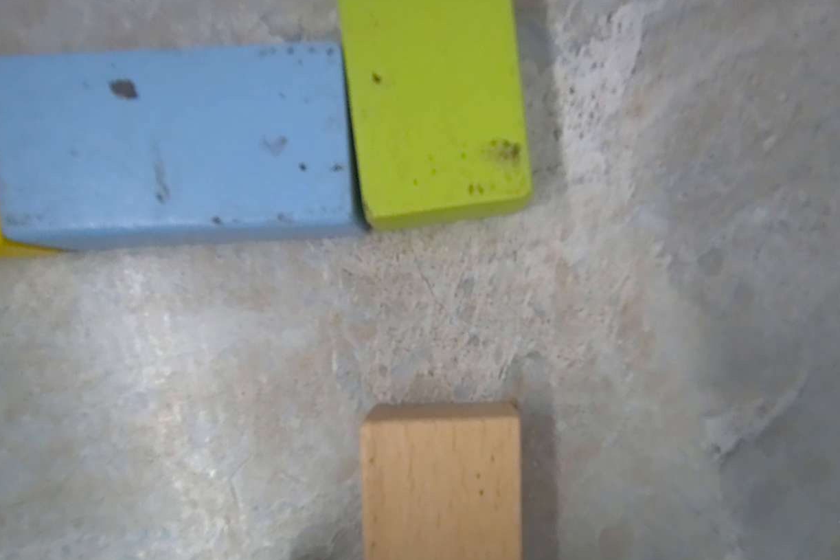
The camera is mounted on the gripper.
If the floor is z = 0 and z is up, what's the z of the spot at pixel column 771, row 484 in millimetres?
approx. 0 mm
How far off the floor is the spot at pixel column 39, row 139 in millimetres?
approx. 15 mm
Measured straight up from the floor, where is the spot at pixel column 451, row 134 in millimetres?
approx. 15 mm
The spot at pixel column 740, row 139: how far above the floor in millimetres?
approx. 0 mm
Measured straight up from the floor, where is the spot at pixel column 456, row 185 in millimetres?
approx. 15 mm
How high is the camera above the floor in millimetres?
approx. 100 mm
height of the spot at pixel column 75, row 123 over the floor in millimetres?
approx. 15 mm
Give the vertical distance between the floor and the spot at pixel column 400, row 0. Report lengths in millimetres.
approx. 15 mm
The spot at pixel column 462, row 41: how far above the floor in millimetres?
approx. 15 mm
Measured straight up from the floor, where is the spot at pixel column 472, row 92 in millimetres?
approx. 15 mm
